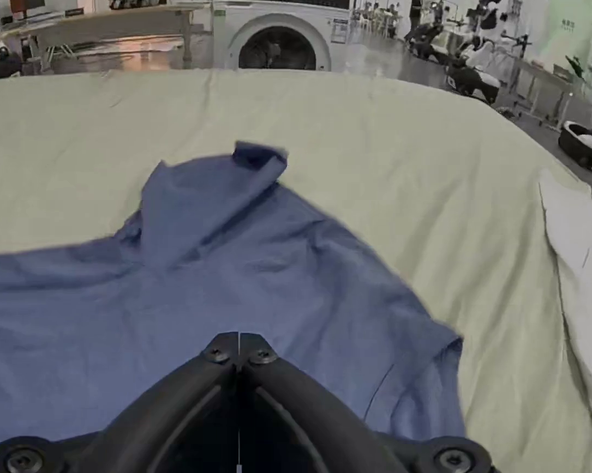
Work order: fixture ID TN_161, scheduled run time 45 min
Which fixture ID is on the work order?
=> The fixture ID on the work order is TN_161.
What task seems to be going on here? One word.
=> Folding
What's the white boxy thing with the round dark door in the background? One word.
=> Washer
How much distance separates the camera from the spot at (80, 367)?
=> ~16.8 cm.
The shirt @ (54, 320) closer than the spot at (217, 79)? Yes or no?
=> Yes.
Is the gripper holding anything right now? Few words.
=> No, nothing gripped
